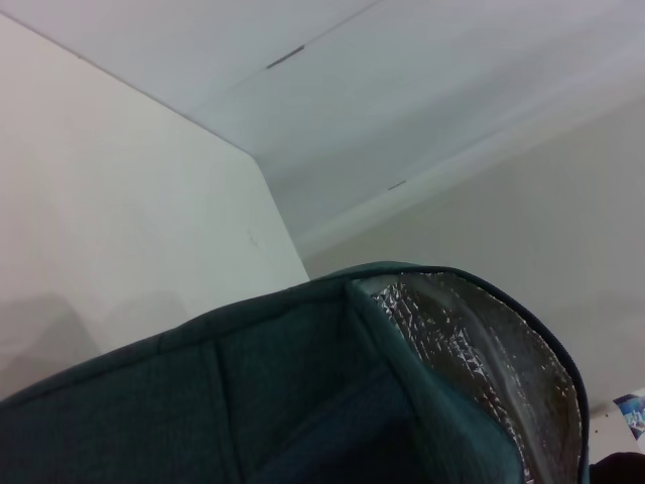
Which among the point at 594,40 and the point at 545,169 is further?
the point at 545,169

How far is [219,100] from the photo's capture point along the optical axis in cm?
63.0

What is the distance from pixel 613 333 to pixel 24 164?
4.742 ft

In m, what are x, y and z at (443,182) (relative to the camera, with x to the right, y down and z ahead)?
(0.301, -0.150, 1.453)

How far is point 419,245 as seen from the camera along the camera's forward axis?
1.553m

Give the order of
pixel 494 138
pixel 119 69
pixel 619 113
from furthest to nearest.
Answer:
pixel 619 113, pixel 494 138, pixel 119 69

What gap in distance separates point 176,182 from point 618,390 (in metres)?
1.331

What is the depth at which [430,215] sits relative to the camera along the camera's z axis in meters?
1.551

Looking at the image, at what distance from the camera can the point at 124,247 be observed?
41.8cm

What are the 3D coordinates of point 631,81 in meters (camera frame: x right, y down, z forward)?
(0.640, -0.334, 1.260)

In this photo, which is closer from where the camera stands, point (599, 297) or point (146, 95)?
point (146, 95)

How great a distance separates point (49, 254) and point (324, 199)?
2.754 ft

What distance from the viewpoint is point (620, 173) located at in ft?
4.772

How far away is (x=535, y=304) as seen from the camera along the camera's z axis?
1498 mm

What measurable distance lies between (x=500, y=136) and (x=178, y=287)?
37.92 inches

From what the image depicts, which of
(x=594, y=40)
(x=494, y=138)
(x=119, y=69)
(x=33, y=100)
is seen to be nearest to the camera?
(x=33, y=100)

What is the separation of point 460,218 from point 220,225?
1.044 metres

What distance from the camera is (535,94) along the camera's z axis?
1067mm

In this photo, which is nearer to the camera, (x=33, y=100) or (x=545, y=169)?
(x=33, y=100)

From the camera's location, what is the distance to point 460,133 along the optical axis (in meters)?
1.119

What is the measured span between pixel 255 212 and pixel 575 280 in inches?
40.95

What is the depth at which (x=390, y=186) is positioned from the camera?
126.9cm

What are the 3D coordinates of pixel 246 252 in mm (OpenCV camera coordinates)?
(-72, 8, 631)
